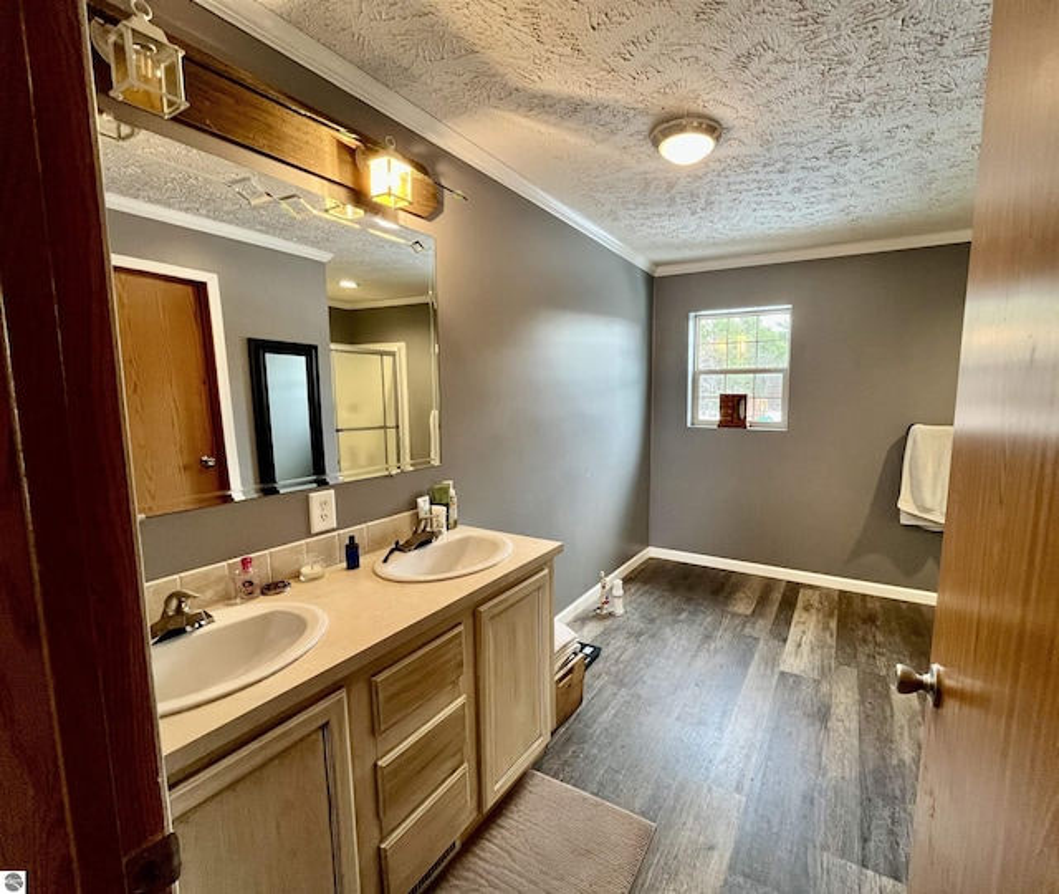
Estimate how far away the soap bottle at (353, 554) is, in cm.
162.2
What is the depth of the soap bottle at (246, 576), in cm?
138.5
